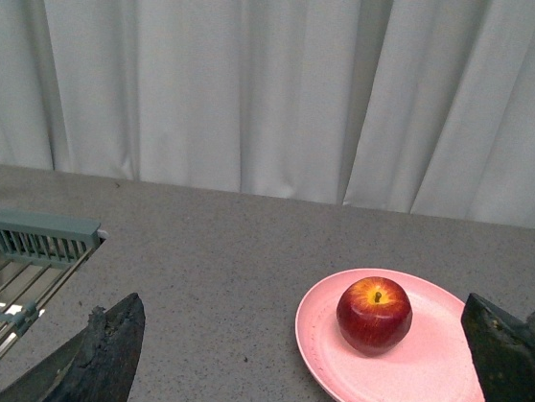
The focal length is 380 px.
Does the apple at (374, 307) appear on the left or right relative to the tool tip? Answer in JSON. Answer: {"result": "right"}
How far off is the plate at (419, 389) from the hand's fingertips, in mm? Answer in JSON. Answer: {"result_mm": 362}
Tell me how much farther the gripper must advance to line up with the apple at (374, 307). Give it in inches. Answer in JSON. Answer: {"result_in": 9.1}
